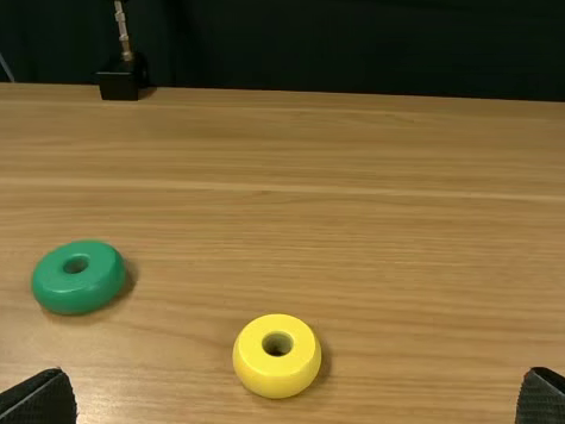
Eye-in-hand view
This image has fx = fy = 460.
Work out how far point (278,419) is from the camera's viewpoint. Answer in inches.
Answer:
It's about 9 in away.
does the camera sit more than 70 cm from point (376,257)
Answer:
No
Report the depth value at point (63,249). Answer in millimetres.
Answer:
I'd say 317 mm.
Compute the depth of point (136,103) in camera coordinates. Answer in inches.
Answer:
Roughly 23 in from the viewpoint.
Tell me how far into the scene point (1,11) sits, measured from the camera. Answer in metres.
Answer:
Looks like 0.68 m.
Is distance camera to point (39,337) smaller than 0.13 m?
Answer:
No
